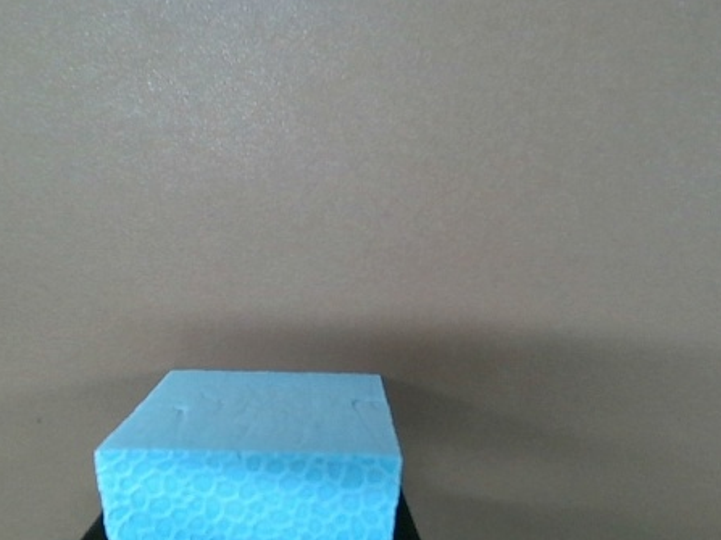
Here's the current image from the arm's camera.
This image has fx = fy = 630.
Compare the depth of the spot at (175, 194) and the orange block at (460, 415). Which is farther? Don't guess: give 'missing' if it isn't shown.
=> missing
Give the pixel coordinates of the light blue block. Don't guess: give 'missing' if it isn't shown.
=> (250, 458)
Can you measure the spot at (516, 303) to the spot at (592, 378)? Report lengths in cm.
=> ~3.0 cm
